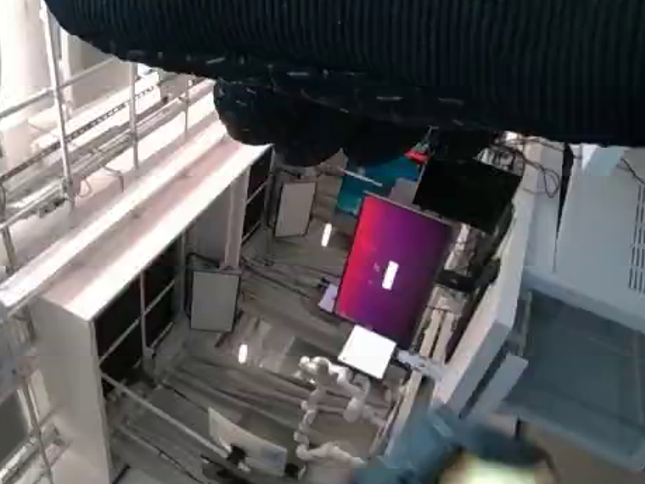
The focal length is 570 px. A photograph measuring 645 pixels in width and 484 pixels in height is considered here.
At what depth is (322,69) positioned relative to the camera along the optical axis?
6.7cm

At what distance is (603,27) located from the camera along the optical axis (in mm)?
54

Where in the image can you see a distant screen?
[392, 272]

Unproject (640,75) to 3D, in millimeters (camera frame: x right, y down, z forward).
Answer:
(31, -16, 55)

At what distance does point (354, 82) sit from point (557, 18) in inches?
0.89

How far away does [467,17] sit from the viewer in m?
0.059

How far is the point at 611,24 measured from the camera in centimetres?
5.4

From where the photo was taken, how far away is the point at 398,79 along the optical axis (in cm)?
6.5

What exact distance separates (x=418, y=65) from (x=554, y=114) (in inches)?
0.61

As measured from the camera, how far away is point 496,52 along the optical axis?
0.194 feet

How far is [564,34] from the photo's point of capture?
0.184 ft

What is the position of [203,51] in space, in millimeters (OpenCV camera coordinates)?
(-16, -25, 72)

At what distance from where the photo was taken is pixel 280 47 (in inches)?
2.62
